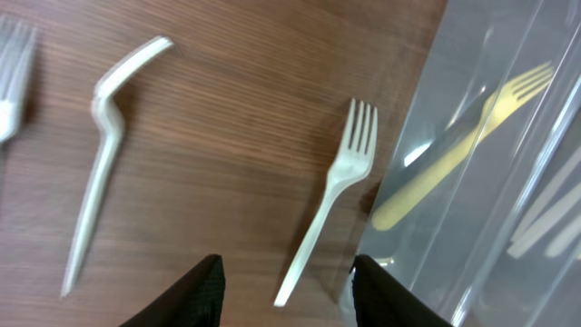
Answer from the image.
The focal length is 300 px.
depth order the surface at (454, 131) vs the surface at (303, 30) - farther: the surface at (454, 131)
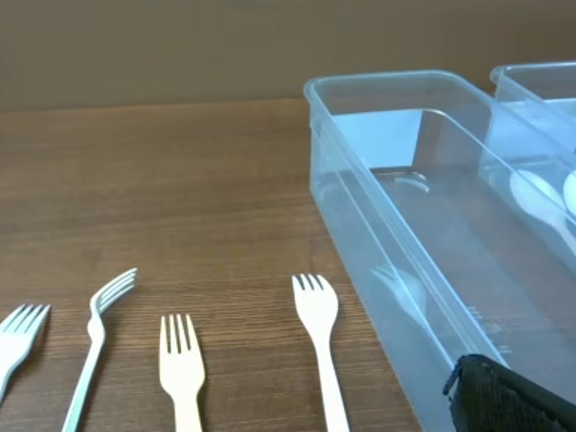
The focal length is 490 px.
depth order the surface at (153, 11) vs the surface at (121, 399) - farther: the surface at (153, 11)
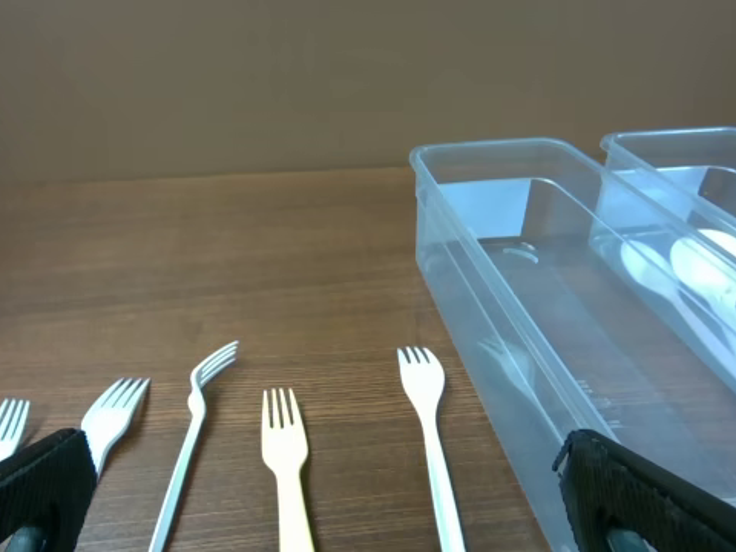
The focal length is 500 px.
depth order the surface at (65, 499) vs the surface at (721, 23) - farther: the surface at (721, 23)
